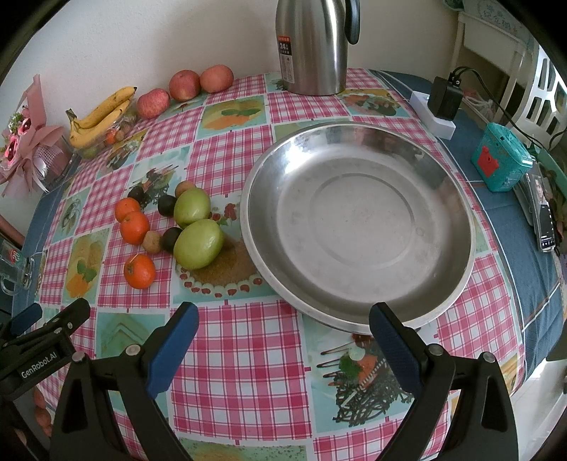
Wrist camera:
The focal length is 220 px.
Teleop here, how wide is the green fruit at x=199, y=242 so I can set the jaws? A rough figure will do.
49 mm
